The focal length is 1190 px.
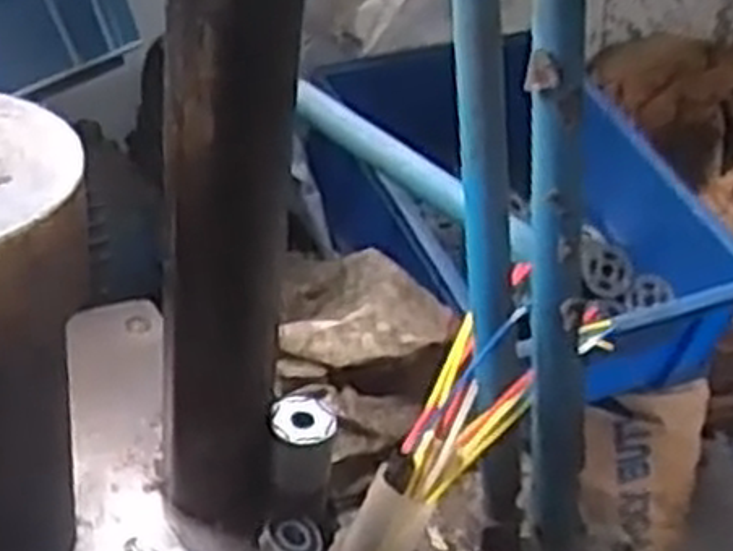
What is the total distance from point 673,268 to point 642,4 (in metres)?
0.453

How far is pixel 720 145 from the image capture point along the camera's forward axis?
66.88 inches

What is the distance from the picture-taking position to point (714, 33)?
5.668ft

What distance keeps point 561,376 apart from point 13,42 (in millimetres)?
427

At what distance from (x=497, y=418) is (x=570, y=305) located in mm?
114

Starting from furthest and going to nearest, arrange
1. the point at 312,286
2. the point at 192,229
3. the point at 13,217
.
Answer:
1. the point at 312,286
2. the point at 192,229
3. the point at 13,217

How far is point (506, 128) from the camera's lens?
697mm

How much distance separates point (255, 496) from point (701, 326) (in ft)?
2.071

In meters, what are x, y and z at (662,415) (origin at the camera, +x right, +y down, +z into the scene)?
(0.284, 0.136, 1.232)

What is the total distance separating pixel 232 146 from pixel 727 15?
1.314 metres

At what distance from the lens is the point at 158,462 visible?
0.728 m

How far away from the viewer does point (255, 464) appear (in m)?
0.678

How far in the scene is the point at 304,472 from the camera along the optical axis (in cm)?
69.0

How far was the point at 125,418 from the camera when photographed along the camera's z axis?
2.513ft

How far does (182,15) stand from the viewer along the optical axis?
0.531 metres

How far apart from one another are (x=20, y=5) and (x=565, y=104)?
1.295ft

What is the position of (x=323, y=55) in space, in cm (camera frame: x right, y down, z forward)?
(-4.9, -24.5, 133.0)

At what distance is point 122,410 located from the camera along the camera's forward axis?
77.3 cm

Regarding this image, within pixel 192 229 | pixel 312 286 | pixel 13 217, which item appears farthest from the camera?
pixel 312 286

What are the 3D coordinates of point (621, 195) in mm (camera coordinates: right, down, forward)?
(263, -85, 1305)

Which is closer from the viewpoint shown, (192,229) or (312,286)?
(192,229)

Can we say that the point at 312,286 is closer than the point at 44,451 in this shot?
No
